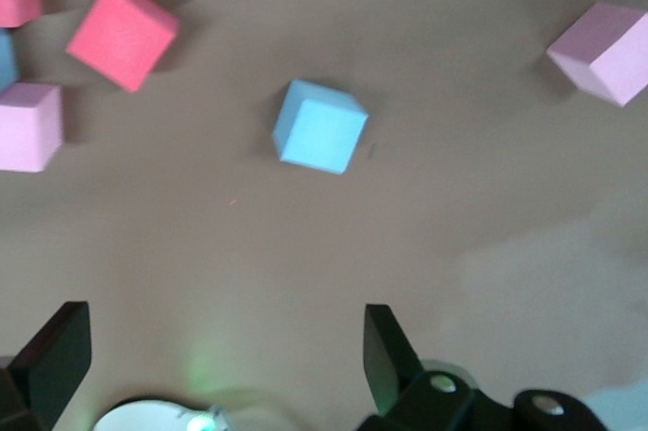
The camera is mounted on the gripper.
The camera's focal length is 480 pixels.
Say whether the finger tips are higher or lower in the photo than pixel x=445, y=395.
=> In the photo, the finger tips appear higher than pixel x=445, y=395.
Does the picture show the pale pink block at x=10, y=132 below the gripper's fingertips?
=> No.
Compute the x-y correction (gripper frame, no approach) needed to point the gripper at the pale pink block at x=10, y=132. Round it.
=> To center the pale pink block at x=10, y=132 on the tool axis, the gripper moves 20 cm to the left and 6 cm up.
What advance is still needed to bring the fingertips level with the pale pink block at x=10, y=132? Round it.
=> Around 24 cm forward.
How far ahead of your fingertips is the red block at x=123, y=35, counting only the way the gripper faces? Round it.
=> Approximately 22 cm.
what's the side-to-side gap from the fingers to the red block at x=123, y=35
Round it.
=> 9 cm to the left.
